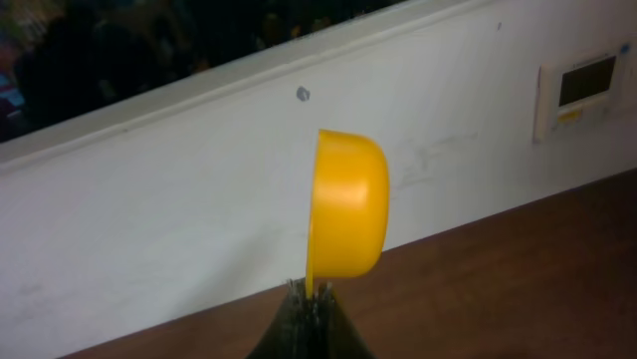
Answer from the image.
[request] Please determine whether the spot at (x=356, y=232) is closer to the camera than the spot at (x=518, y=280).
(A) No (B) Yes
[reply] B
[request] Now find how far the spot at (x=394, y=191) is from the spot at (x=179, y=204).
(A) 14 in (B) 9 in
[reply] A
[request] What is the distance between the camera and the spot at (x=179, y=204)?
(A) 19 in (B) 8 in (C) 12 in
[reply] A
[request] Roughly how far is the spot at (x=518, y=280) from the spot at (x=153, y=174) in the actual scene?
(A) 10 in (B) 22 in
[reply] B
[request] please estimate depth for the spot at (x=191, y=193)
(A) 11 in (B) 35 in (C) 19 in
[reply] C
